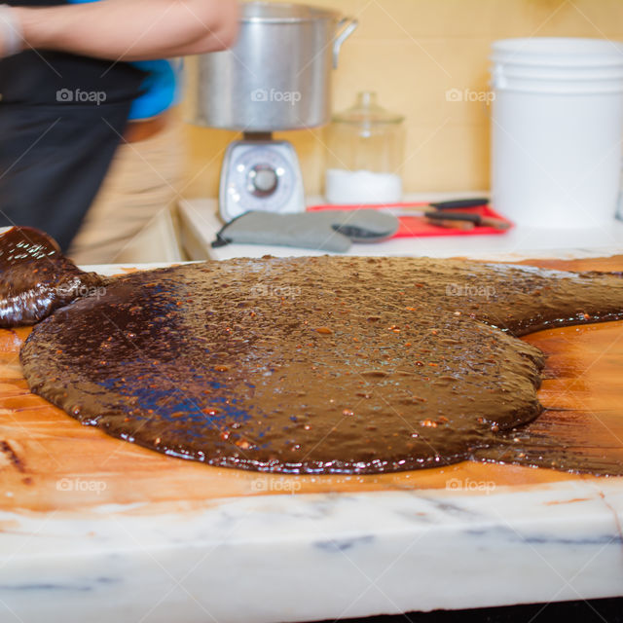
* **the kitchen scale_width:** 17 centimetres
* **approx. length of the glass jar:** 25 centimetres
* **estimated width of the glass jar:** 17 centimetres
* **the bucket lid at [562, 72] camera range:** 255 centimetres
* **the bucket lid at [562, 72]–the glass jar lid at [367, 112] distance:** 44 centimetres
